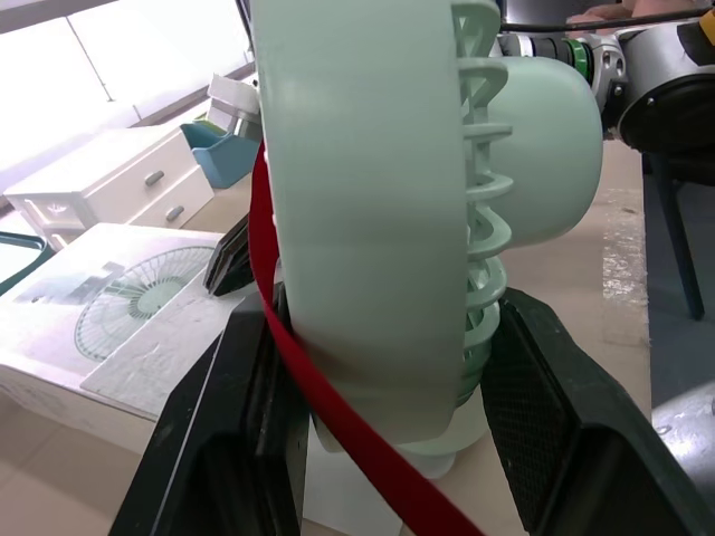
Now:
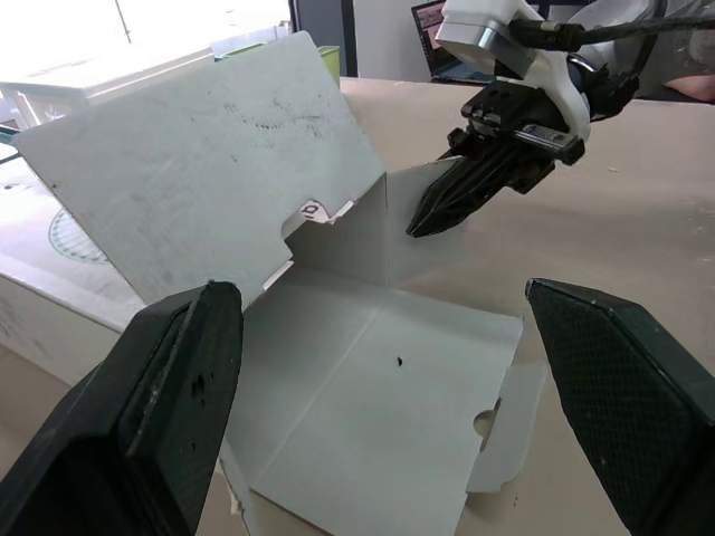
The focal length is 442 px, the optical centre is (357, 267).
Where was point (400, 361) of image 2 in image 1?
hidden
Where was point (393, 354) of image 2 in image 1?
hidden
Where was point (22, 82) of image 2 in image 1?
[28, 192]
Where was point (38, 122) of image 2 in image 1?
[46, 221]
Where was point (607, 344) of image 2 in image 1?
on the gripper
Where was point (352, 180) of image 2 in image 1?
hidden
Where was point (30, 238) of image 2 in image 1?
[62, 345]
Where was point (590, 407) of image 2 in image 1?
on the gripper
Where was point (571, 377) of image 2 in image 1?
on the gripper
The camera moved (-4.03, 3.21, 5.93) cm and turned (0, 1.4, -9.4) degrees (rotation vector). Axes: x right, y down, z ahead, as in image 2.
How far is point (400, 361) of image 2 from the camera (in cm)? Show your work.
In image 1: hidden, so can't triangulate
Depth ≈ 23.7 cm
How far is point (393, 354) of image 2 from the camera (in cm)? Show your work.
In image 1: hidden, so can't triangulate
Depth ≈ 24.1 cm
